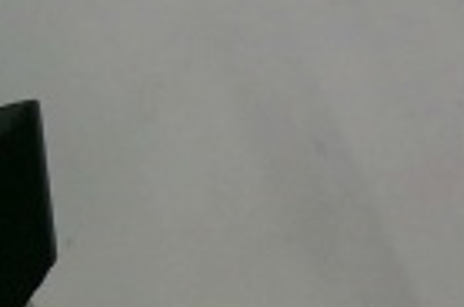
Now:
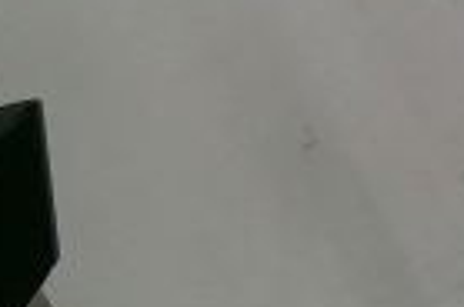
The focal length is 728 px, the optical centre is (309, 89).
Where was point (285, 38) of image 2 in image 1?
[351, 218]
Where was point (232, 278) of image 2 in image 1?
out of view
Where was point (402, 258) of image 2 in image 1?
out of view
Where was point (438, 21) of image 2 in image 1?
out of view
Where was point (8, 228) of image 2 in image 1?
on the gripper
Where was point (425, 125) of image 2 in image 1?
out of view
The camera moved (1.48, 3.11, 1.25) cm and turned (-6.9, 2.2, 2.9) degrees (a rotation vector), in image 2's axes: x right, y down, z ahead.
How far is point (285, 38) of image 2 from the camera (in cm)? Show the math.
Match in image 1: (351, 218)
Lens distortion: small
Without the rotation = (351, 218) rotated by (6.9, -2.2, -2.9) degrees = (327, 127)
Disparity in y = 127 - 38 = 89 px
Pixels from centre = 127 - 89 = 38 px
Depth = (focal length × move down - pixels from centre × move ahead) / disparity = (728 × 3.11 - 38 × 1.25) / 89 = (2264.08 - 47.5) / 89 = 2216.58 / 89 = 24.9 cm
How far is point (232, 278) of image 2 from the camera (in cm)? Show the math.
Match in image 1: out of view, so can't triangulate
Depth by eye ≈ 23.9 cm
